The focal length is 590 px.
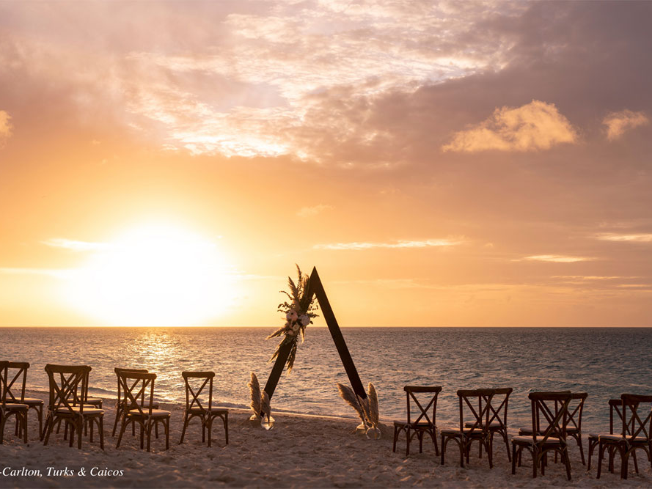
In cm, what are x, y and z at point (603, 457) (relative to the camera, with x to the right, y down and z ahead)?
(536, 412, 1154)

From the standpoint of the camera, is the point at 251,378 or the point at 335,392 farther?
the point at 335,392

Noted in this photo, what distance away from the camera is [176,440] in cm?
1117

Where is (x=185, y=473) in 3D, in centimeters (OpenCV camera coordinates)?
(-202, 331, 845)

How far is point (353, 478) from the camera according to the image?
8.99 m

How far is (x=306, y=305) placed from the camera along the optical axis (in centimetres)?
1332

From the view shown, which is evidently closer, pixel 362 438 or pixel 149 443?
pixel 149 443

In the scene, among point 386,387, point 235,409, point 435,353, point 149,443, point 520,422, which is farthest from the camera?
point 435,353

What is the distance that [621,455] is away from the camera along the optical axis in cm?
994

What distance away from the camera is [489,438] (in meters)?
10.4

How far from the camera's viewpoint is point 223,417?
11447 mm

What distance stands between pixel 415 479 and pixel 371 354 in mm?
62963

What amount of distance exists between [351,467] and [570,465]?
3.72m

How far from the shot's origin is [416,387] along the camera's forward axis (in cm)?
1076

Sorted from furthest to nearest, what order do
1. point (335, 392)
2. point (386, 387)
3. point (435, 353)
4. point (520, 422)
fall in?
point (435, 353) > point (386, 387) > point (335, 392) > point (520, 422)

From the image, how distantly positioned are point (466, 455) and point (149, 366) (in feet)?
142

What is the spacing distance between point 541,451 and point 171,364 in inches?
1802

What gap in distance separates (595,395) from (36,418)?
101ft

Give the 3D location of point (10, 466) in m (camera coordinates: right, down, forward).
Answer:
(-4.30, 3.03, 7.92)

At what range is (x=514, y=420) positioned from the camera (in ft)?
70.1

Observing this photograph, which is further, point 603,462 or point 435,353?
point 435,353

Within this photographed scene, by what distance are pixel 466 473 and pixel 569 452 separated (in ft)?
10.8

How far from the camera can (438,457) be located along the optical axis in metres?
10.8
